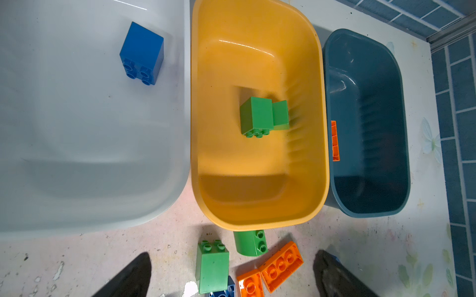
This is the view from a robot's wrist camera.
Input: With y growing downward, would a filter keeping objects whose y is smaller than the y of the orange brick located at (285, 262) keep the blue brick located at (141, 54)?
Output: yes
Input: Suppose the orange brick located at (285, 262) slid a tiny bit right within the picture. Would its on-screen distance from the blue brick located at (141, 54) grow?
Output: yes
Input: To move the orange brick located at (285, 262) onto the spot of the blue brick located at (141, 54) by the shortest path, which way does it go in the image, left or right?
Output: left
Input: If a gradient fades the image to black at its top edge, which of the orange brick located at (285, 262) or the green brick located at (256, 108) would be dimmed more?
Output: the green brick
